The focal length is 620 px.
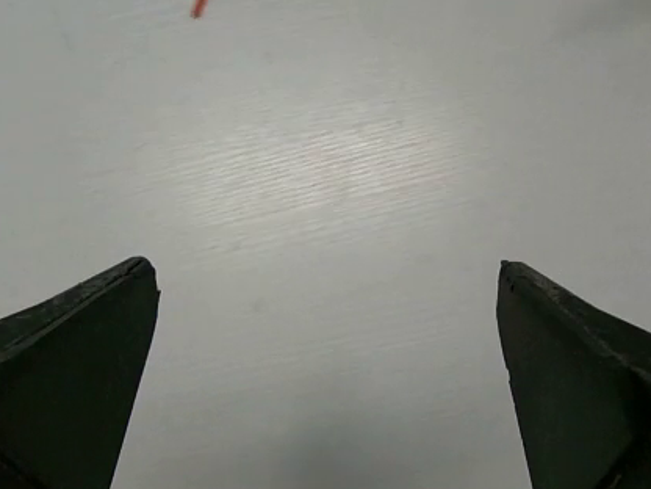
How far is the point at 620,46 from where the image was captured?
371mm

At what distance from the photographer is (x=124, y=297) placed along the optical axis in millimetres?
131

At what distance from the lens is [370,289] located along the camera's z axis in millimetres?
360

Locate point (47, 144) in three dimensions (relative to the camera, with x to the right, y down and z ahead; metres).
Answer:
(-0.163, -0.059, 0.362)

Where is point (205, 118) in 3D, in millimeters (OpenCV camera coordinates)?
(-71, -75, 365)

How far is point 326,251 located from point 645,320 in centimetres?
19.4

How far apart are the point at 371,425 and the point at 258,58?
22.5cm

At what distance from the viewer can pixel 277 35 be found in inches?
14.51

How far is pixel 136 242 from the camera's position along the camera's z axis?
0.360 meters

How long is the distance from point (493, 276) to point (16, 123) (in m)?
0.296

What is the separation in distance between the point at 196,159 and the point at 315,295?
10.6cm

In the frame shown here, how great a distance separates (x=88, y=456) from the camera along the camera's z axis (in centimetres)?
11.6

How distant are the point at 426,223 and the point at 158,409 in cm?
18.6

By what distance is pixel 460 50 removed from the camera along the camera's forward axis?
0.370 m

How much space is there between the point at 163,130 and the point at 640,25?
0.304m

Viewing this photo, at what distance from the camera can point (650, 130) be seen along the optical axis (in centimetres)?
36.8

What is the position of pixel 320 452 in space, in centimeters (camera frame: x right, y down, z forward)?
(-0.3, 11.6, 35.4)

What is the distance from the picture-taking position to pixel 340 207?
0.363 m
